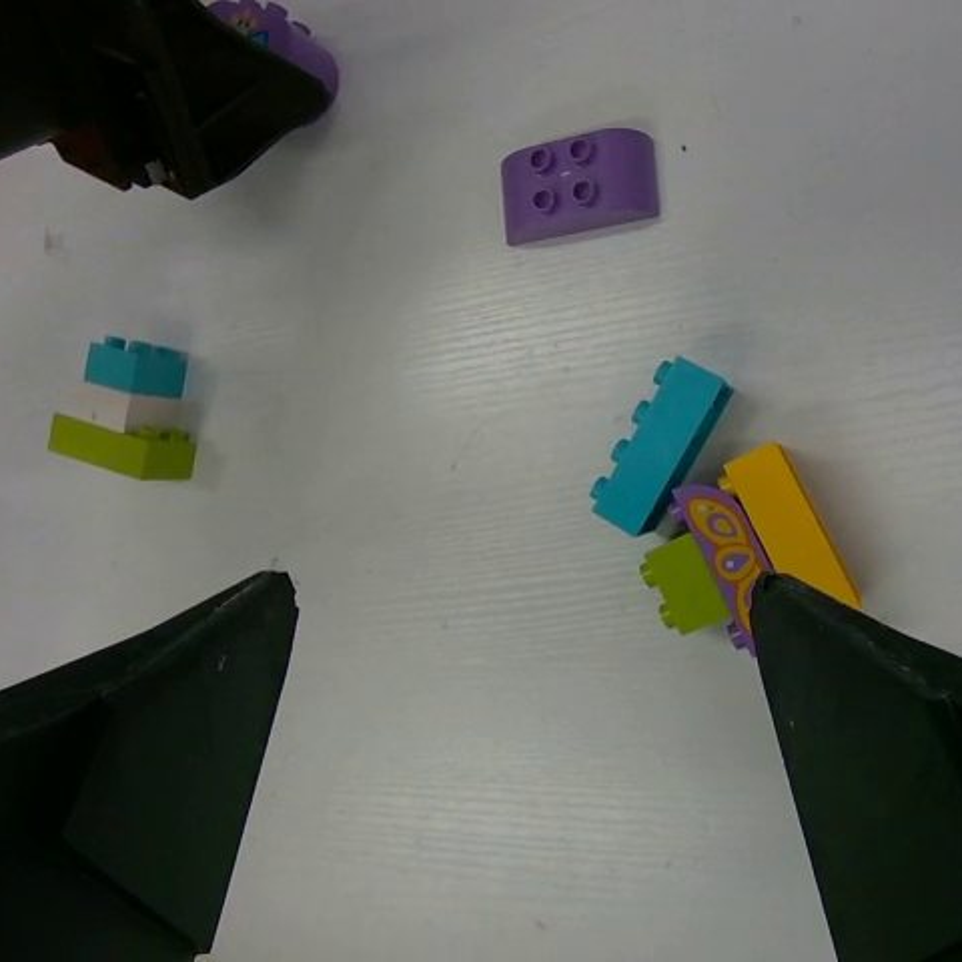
[request] Left or right: which way must the jaws travel to line up with the purple brick at pixel (x=590, y=181)?
[reply] right
[request] Exercise: find the lateral displacement from the fingertips to the teal lego at pixel (x=674, y=421). Give it in meters. Leave out the unit. Count left as positive.
[reply] -0.053
[request] need to line the fingers up with the green brick at pixel (x=149, y=455), which way, left or right?
[reply] left
[request] I need the approach-axis distance from the fingertips to the green brick at pixel (x=149, y=455). Give it in meters. Leave out the unit.
[reply] 0.164
[request] How much farther forward along the approach axis is the teal lego at pixel (x=674, y=421) than the fingertips in meters? Leave out the unit.
[reply] 0.113
